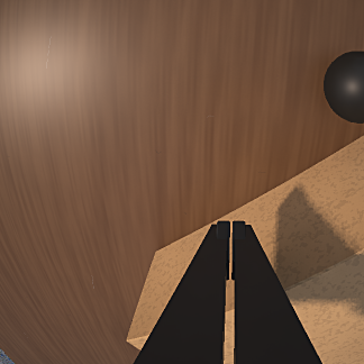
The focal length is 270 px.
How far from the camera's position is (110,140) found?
0.17 meters

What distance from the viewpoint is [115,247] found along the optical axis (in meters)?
0.22

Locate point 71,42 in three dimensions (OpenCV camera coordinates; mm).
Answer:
(-76, -88, 149)

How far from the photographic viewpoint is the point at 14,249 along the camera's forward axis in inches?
9.98

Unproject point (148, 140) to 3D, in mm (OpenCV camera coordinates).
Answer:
(-21, -26, 169)

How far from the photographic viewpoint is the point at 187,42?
0.14 m

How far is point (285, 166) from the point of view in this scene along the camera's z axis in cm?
16.1

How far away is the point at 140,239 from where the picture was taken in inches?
8.18

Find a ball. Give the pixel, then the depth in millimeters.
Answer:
(359, 87), 98 millimeters

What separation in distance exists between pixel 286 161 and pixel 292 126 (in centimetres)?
2.3

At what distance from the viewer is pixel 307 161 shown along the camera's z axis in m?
0.16

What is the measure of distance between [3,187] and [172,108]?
0.587 feet

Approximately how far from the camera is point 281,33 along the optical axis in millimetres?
126
